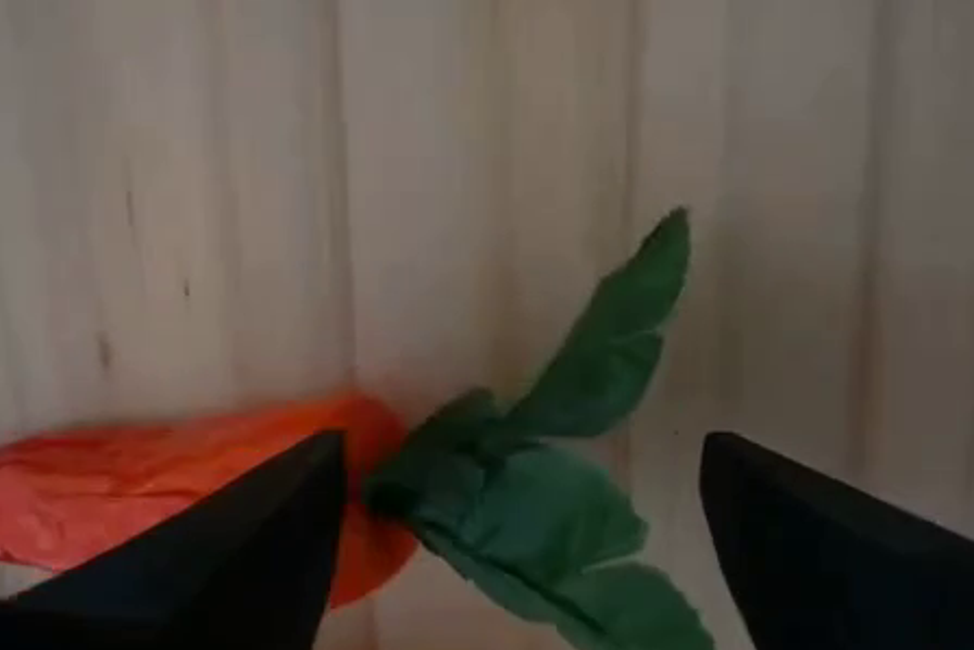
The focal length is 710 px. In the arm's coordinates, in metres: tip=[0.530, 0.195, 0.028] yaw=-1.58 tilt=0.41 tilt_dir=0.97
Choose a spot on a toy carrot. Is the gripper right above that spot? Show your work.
Toy carrot: at (101, 490)
Spot straight below the gripper: (567, 439)
Gap right in the picture ~ -0.076 m
Gap up in the picture ~ -0.007 m
Picture right, in the arm's axes = (cos(yaw), sin(yaw)) = (cos(-1.58), sin(-1.58)) = (-0.009, -1.000)
Picture up, in the arm's axes = (-sin(yaw), cos(yaw)) = (1.000, -0.009)
Move = gap right * picture right + gap up * picture up = -0.076 * (-0.009, -1.000) + (-0.007) * (1.000, -0.009) = (-0.006, 0.076) m
Target = tip + move = (0.530, 0.195) + (-0.006, 0.076) = (0.524, 0.271) m
Length of the move = sqrt((-0.006)**2 + 0.076**2) = 0.076 m
Lined up (within 0.02 m)? 0.076 >= 0.02, so no
